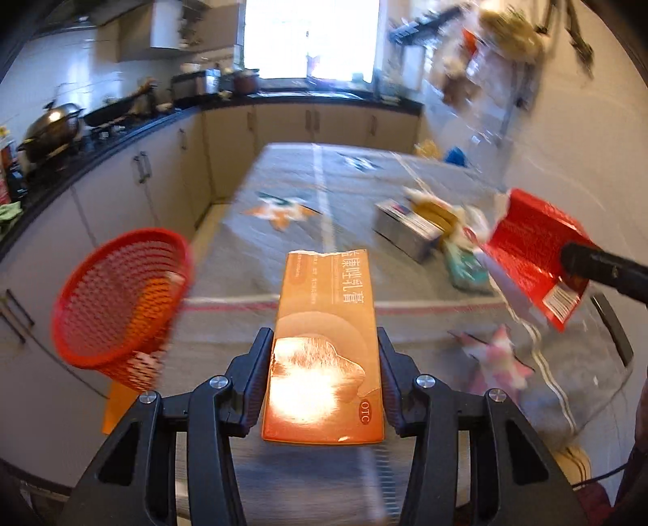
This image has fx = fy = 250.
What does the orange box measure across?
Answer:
4.5 cm
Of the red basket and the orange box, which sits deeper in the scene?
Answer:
the red basket
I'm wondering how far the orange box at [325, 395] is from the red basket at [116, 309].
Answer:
36.7 cm
